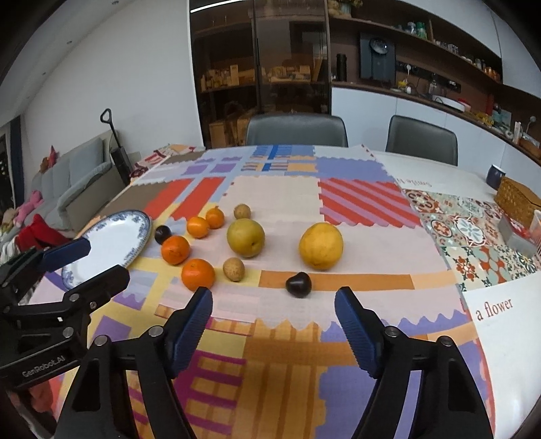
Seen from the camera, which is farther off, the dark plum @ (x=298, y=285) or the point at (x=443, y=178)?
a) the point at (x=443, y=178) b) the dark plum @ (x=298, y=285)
a
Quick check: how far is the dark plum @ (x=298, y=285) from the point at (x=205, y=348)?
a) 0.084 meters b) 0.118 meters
b
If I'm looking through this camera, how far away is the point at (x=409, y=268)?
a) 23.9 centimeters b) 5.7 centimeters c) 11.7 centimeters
a
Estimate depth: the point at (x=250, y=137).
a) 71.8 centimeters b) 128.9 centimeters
a
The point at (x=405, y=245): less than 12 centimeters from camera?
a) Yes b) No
b
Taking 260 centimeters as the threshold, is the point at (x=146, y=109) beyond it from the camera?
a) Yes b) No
b
